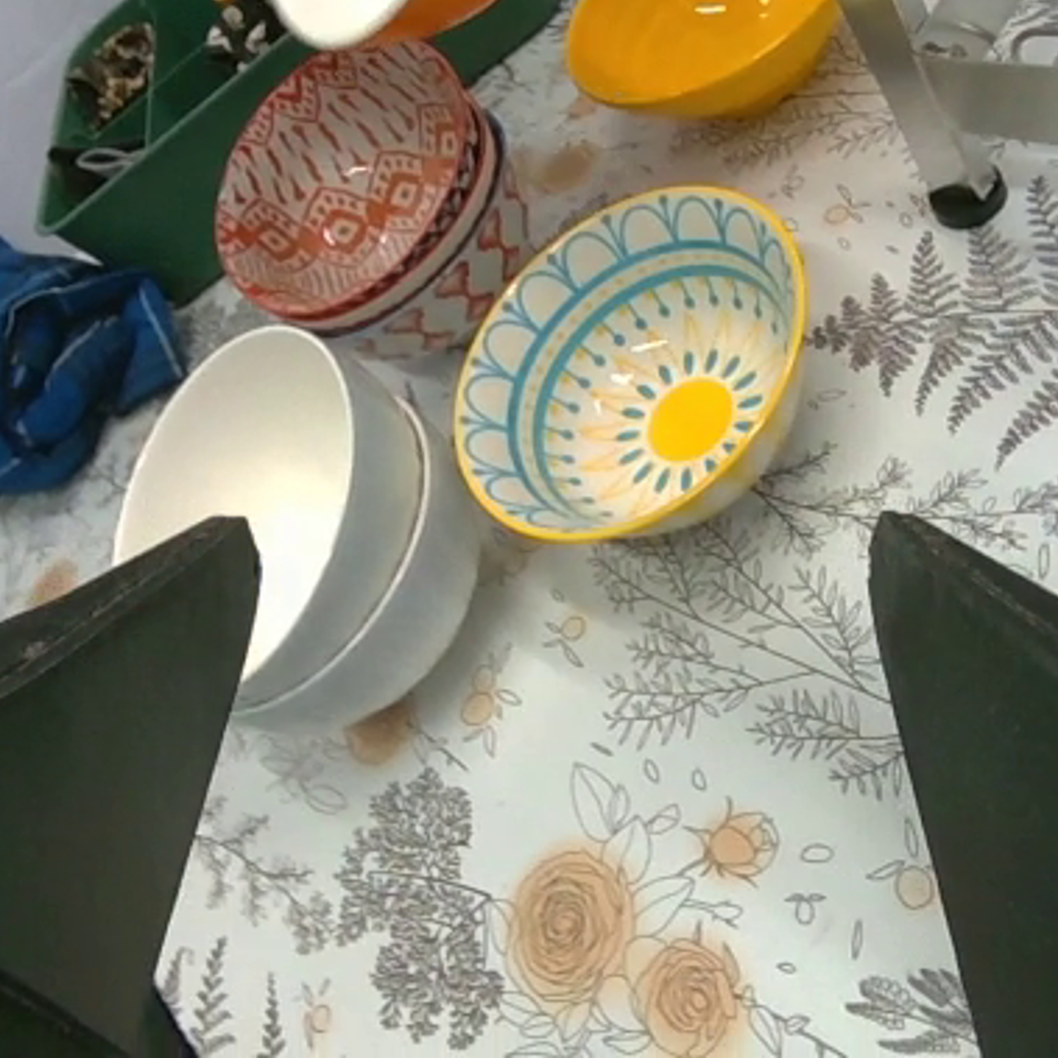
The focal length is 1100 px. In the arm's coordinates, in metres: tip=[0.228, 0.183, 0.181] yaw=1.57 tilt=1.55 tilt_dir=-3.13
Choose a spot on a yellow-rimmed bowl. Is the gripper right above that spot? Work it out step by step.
Yellow-rimmed bowl: pixel (629, 381)
Where the gripper would land: (942, 852)
Error right in the image ~ -0.070 m
Error up in the image ~ 0.164 m
Image right, in the arm's axes = (cos(yaw), sin(yaw)) = (cos(1.57), sin(1.57)) = (0.001, 1.000)
Image up, in the arm's axes = (-sin(yaw), cos(yaw)) = (-1.000, 0.001)
Move = error right * image right + error up * image up = -0.070 * (0.001, 1.000) + 0.164 * (-1.000, 0.001) = (-0.164, -0.070) m
Goal = tip + move = (0.228, 0.183) + (-0.164, -0.070) = (0.064, 0.113) m
Length of the move = sqrt((-0.164)**2 + (-0.070)**2) = 0.178 m
Lined up (within 0.02 m)? 0.178 >= 0.02, so no
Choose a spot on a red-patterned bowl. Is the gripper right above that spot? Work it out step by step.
Red-patterned bowl: pixel (341, 171)
Where the gripper would land: (942, 852)
Error right in the image ~ -0.176 m
Error up in the image ~ 0.288 m
Image right, in the arm's axes = (cos(yaw), sin(yaw)) = (cos(1.57), sin(1.57)) = (0.001, 1.000)
Image up, in the arm's axes = (-sin(yaw), cos(yaw)) = (-1.000, 0.001)
Move = error right * image right + error up * image up = -0.176 * (0.001, 1.000) + 0.288 * (-1.000, 0.001) = (-0.288, -0.176) m
Goal = tip + move = (0.228, 0.183) + (-0.288, -0.176) = (-0.060, 0.007) m
Length of the move = sqrt((-0.288)**2 + (-0.176)**2) = 0.338 m
Lined up (within 0.02 m)? 0.338 >= 0.02, so no
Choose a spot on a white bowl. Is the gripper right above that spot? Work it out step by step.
White bowl: pixel (280, 436)
Where the gripper would land: (942, 852)
Error right in the image ~ -0.171 m
Error up in the image ~ 0.142 m
Image right, in the arm's axes = (cos(yaw), sin(yaw)) = (cos(1.57), sin(1.57)) = (0.001, 1.000)
Image up, in the arm's axes = (-sin(yaw), cos(yaw)) = (-1.000, 0.001)
Move = error right * image right + error up * image up = -0.171 * (0.001, 1.000) + 0.142 * (-1.000, 0.001) = (-0.142, -0.171) m
Goal = tip + move = (0.228, 0.183) + (-0.142, -0.171) = (0.086, 0.012) m
Length of the move = sqrt((-0.142)**2 + (-0.171)**2) = 0.222 m
Lined up (within 0.02 m)? 0.222 >= 0.02, so no
